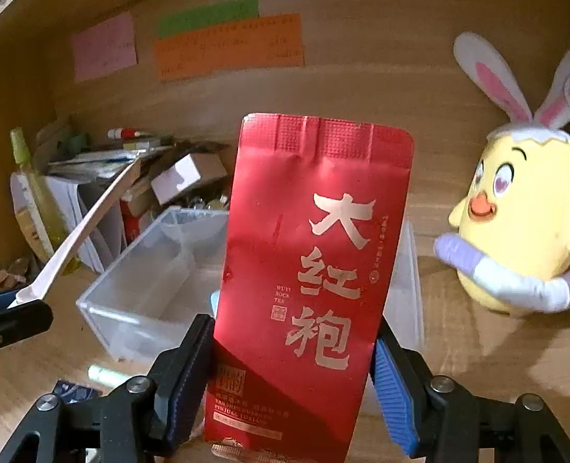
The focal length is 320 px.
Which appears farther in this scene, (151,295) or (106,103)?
(106,103)

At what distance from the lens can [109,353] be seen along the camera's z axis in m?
0.254

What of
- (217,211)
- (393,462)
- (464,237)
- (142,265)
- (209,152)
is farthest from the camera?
(209,152)

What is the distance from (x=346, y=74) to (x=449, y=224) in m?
0.223

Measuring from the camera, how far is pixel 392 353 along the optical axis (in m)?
0.087

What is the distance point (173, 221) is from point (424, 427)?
1.089 feet

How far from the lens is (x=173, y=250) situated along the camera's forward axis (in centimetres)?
35.2

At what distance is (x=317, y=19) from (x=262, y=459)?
0.380 meters

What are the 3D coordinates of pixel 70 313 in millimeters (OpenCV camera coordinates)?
(-260, 97, 318)

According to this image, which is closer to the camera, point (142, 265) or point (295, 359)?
point (295, 359)

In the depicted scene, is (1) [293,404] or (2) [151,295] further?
(2) [151,295]

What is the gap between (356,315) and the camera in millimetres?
93

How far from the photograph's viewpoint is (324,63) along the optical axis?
32.6 cm

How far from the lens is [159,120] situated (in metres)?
0.423

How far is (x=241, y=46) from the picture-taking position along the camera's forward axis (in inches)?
13.38

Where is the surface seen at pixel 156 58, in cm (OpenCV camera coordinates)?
(-17.6, -24.0, 37.4)

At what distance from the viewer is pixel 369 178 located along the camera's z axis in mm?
88

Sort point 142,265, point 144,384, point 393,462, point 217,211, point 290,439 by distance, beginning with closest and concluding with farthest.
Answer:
point 144,384 < point 290,439 < point 393,462 < point 142,265 < point 217,211

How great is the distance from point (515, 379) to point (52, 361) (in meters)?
0.447

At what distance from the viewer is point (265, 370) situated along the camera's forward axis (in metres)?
0.095

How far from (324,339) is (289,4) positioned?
1.161 feet

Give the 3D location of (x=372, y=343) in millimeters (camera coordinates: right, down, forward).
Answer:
(27, 34, 92)

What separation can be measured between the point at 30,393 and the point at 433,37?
21.91 inches
